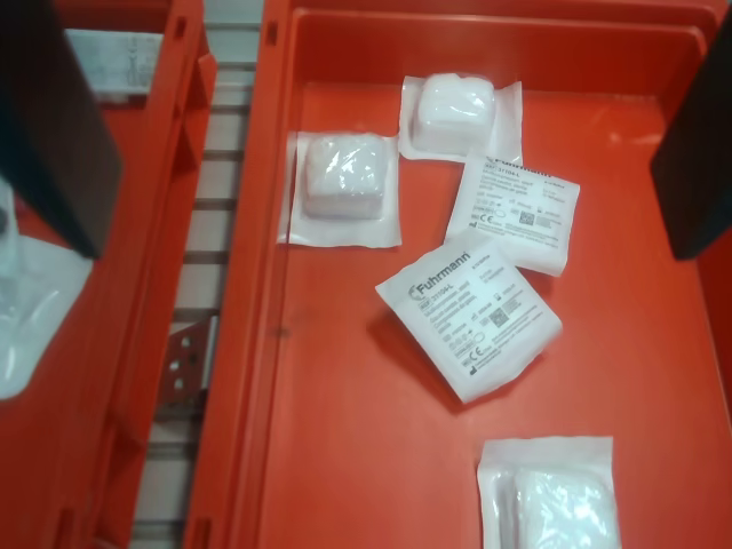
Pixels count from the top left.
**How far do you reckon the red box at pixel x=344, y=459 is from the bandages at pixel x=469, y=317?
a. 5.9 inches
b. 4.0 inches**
b

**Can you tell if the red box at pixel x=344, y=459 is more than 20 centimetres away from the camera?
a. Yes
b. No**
a

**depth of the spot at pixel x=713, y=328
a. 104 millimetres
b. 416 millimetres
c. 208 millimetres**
b

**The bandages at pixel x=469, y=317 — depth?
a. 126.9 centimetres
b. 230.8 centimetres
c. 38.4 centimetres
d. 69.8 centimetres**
c

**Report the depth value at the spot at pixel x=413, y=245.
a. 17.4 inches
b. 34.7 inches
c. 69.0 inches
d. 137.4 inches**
a

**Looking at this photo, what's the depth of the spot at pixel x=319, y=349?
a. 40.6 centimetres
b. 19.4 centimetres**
a

